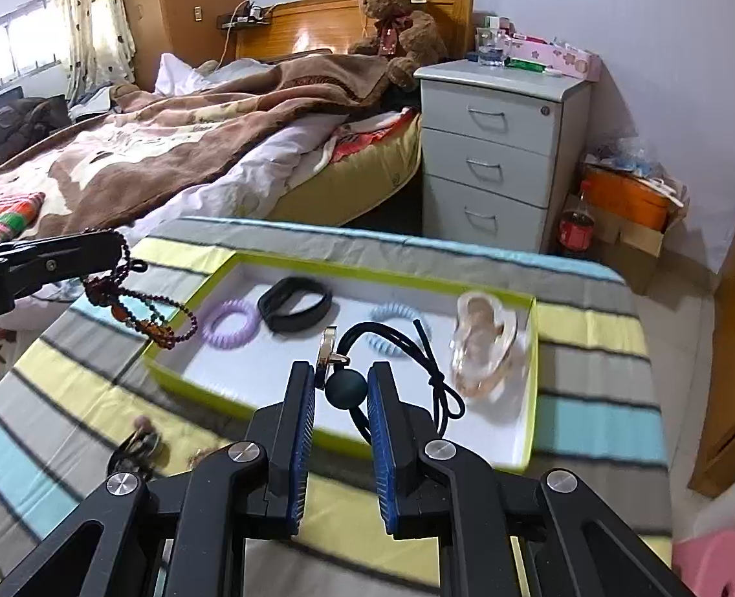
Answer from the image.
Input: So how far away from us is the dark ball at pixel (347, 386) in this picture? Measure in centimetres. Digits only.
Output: 11.6
